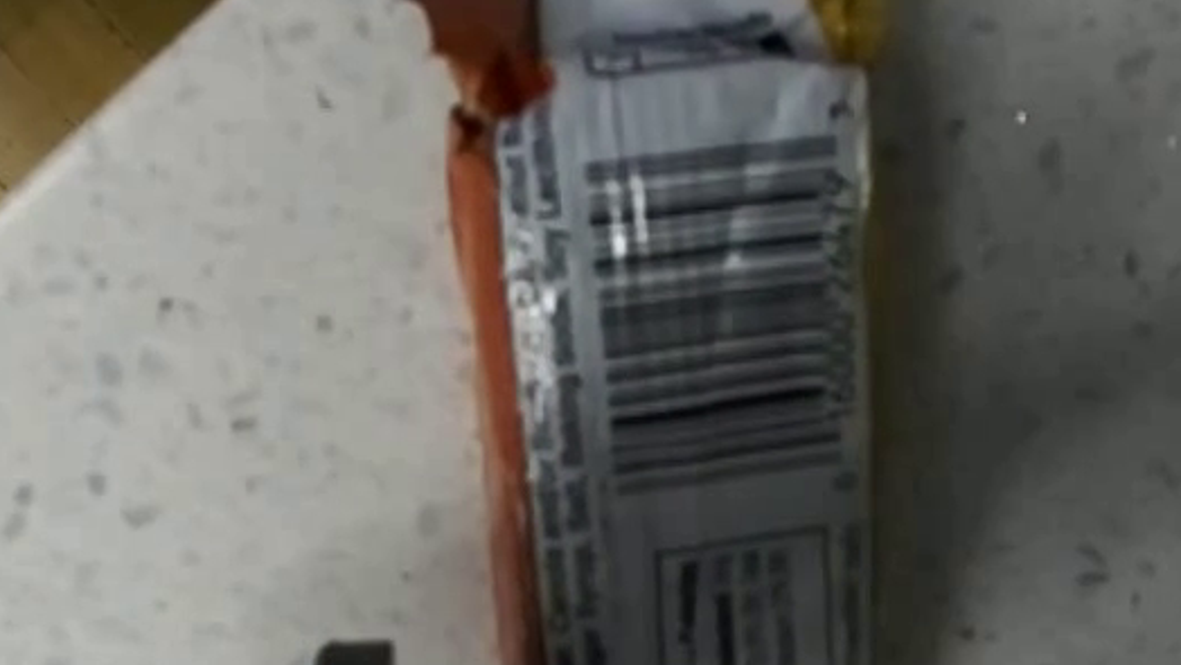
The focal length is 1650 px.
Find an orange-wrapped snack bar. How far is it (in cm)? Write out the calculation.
Location: (661, 50)
Edges: (488, 474), (871, 430)
Apparent size = √((871 - 488)² + (474 - 430)²) = 386 px
Physical size ≈ 3.8 cm
Depth = focal length · physical size / apparent size = 1650 · 3.8 / 386 = 16.2 cm
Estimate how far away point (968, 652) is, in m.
0.196
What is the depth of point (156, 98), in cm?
16.9
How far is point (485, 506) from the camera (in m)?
0.170
